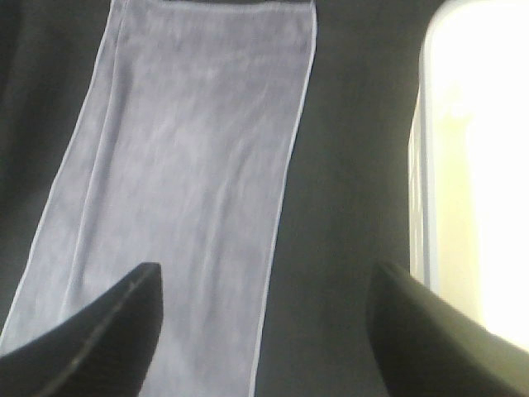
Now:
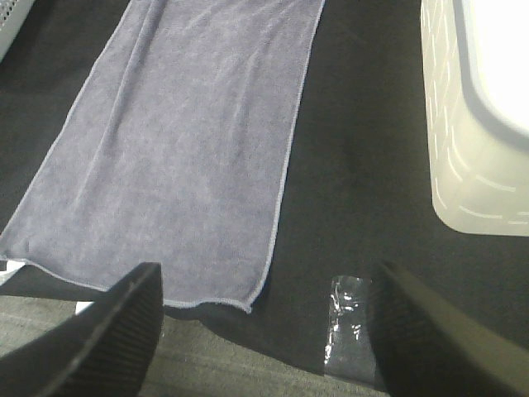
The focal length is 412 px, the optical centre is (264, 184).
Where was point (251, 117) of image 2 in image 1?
[223, 266]
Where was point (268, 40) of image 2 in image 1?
[240, 162]
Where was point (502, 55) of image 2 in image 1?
out of view
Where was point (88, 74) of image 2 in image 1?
[48, 197]
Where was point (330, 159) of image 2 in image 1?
[306, 325]
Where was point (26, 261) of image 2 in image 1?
out of view
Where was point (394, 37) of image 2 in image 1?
[379, 169]
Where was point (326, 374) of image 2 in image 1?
out of view
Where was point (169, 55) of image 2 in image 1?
[133, 177]
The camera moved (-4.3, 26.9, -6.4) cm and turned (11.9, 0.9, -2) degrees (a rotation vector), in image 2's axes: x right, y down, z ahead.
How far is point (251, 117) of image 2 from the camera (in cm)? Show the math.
Same point in image 1: (223, 266)
Lens distortion: small
Without the rotation = (223, 266) rotated by (-11.9, -0.9, 2) degrees = (209, 359)
Parallax in y = 359 - 117 = 242 px
Pixels from centre = 359 - 184 = 175 px
Depth = (focal length × move down - pixels from centre × move ahead) / parallax = (412 × 26.9 - 175 × (-6.4)) / 242 = (11082.8 - (-1120)) / 242 = 12202.8 / 242 = 50.4 cm
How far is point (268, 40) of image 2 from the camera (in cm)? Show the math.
Same point in image 1: (240, 162)
Lens distortion: small
Without the rotation = (240, 162) rotated by (-11.9, -0.9, 2) degrees = (232, 247)
Parallax in y = 247 - 40 = 207 px
Pixels from centre = 247 - 184 = 63 px
Depth = (focal length × move down - pixels from centre × move ahead) / parallax = (412 × 26.9 - 63 × (-6.4)) / 207 = (11082.8 - (-403.2)) / 207 = 11486 / 207 = 55.5 cm
